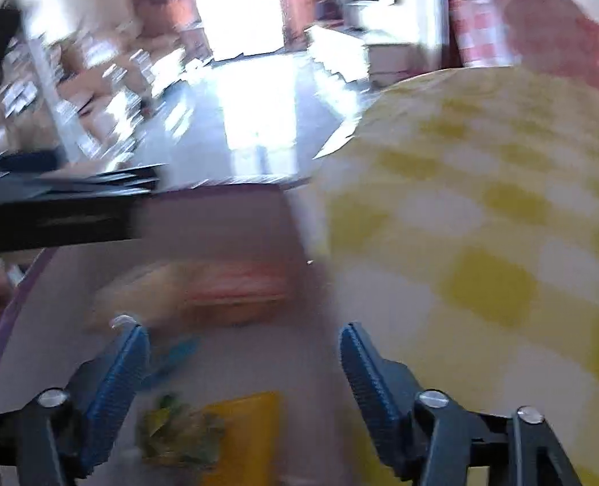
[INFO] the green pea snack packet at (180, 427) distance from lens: 22.1 centimetres
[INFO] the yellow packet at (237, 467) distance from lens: 19.9 centimetres
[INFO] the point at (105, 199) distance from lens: 12.6 centimetres
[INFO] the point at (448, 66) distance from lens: 237.1 centimetres
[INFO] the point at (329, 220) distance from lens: 26.4 centimetres
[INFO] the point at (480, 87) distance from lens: 54.0 centimetres
